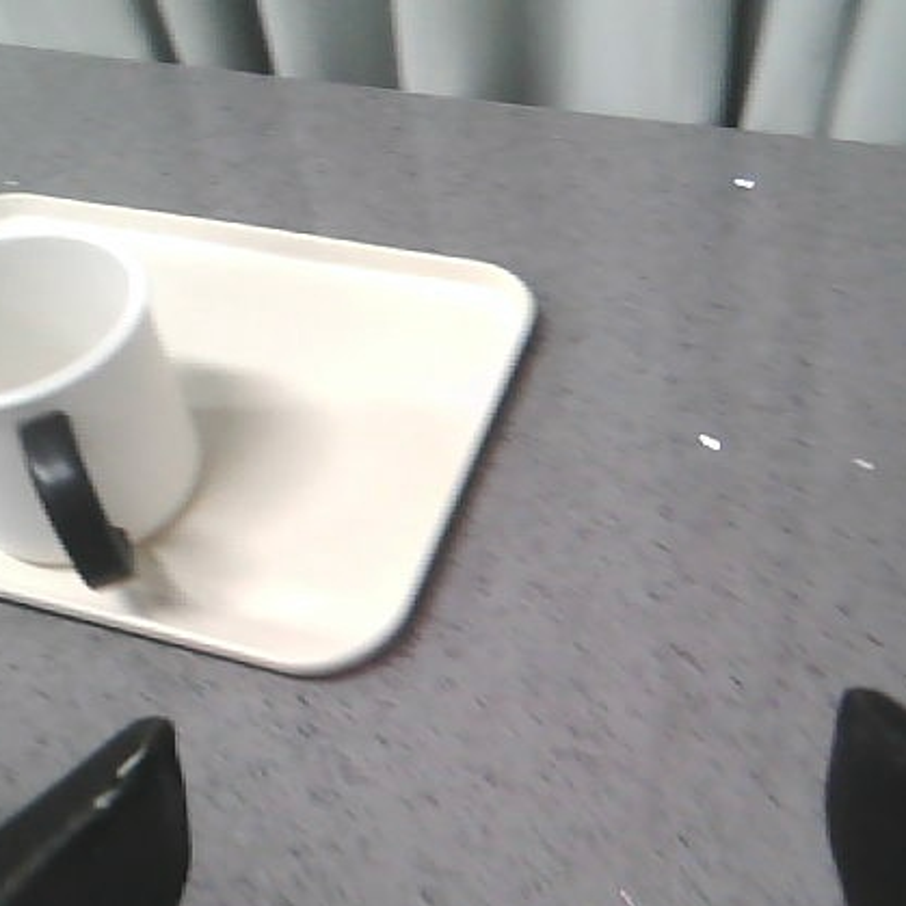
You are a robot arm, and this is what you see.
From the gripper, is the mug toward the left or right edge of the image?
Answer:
left
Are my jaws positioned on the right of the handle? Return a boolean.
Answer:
true
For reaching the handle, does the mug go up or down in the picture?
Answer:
down
